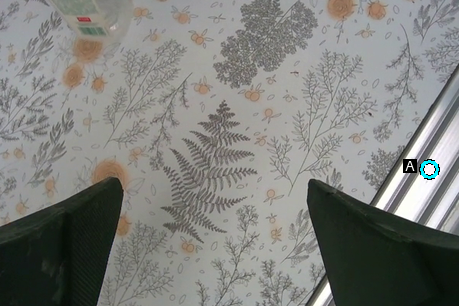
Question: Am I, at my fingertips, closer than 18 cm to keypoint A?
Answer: no

